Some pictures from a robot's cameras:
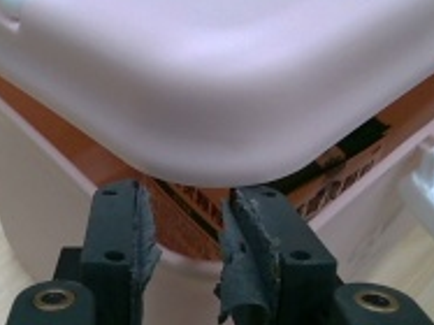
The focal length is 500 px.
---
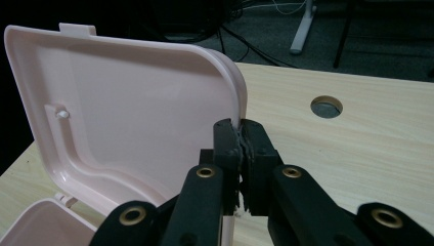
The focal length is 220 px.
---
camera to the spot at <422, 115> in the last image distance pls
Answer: 32.1 centimeters.
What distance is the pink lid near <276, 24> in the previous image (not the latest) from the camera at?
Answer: 10.9 centimeters.
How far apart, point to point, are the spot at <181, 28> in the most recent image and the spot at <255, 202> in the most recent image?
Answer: 177.7 centimeters.
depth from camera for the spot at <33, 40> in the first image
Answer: 12.7 centimeters.
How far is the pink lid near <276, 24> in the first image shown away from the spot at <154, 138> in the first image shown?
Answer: 3.6 centimeters.
